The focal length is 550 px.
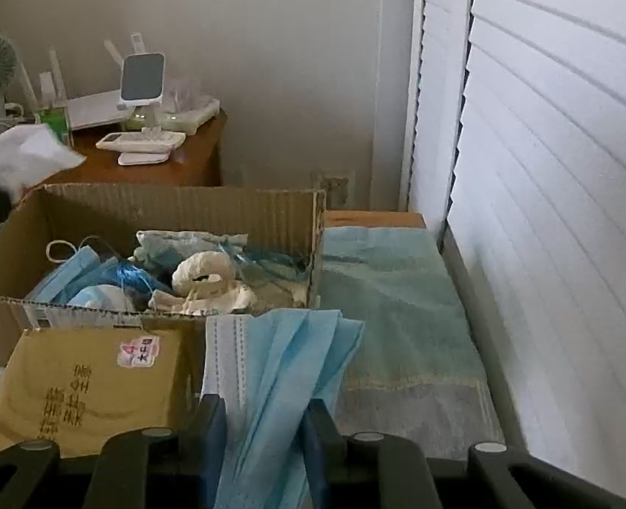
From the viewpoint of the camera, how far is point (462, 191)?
481mm

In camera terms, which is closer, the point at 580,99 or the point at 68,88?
the point at 580,99

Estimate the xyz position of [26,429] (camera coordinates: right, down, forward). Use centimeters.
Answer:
(-12.7, 7.8, 21.6)

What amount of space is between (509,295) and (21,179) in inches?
11.79

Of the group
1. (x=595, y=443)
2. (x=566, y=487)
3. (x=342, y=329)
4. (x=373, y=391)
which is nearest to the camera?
(x=566, y=487)

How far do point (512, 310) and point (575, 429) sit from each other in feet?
0.377

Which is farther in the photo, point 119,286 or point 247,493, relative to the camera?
point 119,286

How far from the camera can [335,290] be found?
1.327 ft

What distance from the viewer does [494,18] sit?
375 mm

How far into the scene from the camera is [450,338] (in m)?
0.362

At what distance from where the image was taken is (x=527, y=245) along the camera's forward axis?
1.060 ft

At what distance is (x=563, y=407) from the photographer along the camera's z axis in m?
0.256

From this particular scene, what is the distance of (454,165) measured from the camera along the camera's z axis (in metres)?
0.504

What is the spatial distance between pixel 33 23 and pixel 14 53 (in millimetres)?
218

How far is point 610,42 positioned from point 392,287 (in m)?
0.248

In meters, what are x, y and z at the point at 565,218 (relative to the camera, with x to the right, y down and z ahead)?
(0.132, -0.020, 0.270)

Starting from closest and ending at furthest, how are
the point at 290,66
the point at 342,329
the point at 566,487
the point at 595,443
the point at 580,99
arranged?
the point at 566,487, the point at 342,329, the point at 595,443, the point at 580,99, the point at 290,66

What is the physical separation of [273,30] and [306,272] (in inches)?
26.26

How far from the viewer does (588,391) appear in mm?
231

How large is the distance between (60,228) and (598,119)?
384 millimetres

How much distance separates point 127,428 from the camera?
0.223 meters

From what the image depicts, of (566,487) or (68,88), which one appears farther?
(68,88)

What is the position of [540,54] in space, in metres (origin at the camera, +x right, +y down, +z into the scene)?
(0.135, -0.118, 0.293)
